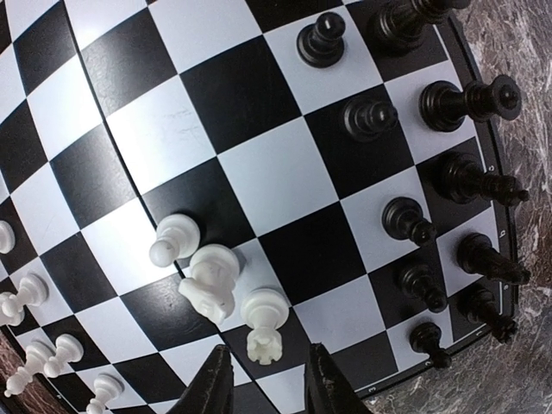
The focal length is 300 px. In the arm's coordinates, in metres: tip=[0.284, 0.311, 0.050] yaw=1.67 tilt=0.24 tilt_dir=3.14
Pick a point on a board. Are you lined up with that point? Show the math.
Board: pixel (259, 172)
Going straight down, the gripper lands at: (269, 357)
Offset right in the image ≈ -0.002 m
Offset up in the image ≈ 0.060 m
Image right, in the arm's axes = (cos(yaw), sin(yaw)) = (cos(1.67), sin(1.67)) = (-0.099, 0.995)
Image up, in the arm's axes = (-sin(yaw), cos(yaw)) = (-0.995, -0.099)
Move = offset right · image right + offset up · image up = -0.002 · (-0.099, 0.995) + 0.060 · (-0.995, -0.099) = (-0.060, -0.008) m
New position = tip + move = (0.284, 0.311) + (-0.060, -0.008) = (0.224, 0.303) m
Length of the move = √((-0.060)² + (-0.008)²) = 0.061 m
Lined up (within 0.02 m)? 0.061 ≥ 0.02, so no
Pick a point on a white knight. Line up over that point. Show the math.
White knight: pixel (210, 280)
Going straight down, the gripper lands at: (269, 357)
Offset right in the image ≈ -0.017 m
Offset up in the image ≈ 0.030 m
Image right, in the arm's axes = (cos(yaw), sin(yaw)) = (cos(1.67), sin(1.67)) = (-0.099, 0.995)
Image up, in the arm's axes = (-sin(yaw), cos(yaw)) = (-0.995, -0.099)
Move = offset right · image right + offset up · image up = -0.017 · (-0.099, 0.995) + 0.030 · (-0.995, -0.099) = (-0.028, -0.020) m
New position = tip + move = (0.284, 0.311) + (-0.028, -0.020) = (0.256, 0.291) m
Length of the move = √((-0.028)² + (-0.020)²) = 0.034 m
Lined up already (within 0.02 m)? 0.034 ≥ 0.02, so no
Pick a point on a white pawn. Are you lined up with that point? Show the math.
White pawn: pixel (172, 240)
Going straight down, the gripper lands at: (269, 357)
Offset right in the image ≈ -0.029 m
Offset up in the image ≈ 0.042 m
Image right, in the arm's axes = (cos(yaw), sin(yaw)) = (cos(1.67), sin(1.67)) = (-0.099, 0.995)
Image up, in the arm's axes = (-sin(yaw), cos(yaw)) = (-0.995, -0.099)
Move = offset right · image right + offset up · image up = -0.029 · (-0.099, 0.995) + 0.042 · (-0.995, -0.099) = (-0.039, -0.033) m
New position = tip + move = (0.284, 0.311) + (-0.039, -0.033) = (0.245, 0.278) m
Length of the move = √((-0.039)² + (-0.033)²) = 0.051 m
Lined up (within 0.02 m)? 0.051 ≥ 0.02, so no
